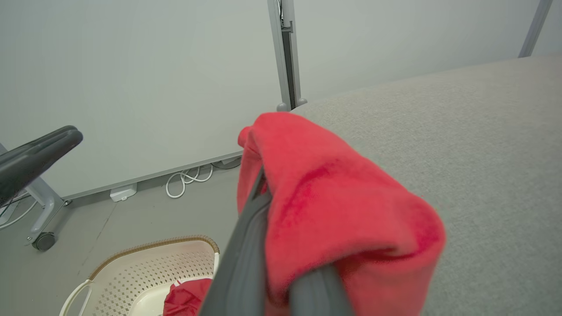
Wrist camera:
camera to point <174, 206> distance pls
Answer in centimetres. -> about 78 centimetres
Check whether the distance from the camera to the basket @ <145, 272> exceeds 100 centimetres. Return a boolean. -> false
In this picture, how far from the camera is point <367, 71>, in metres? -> about 0.79 metres
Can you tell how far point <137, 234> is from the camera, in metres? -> about 0.70 metres
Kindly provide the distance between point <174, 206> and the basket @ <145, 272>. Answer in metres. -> about 0.30 metres
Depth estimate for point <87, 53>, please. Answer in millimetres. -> about 577 millimetres
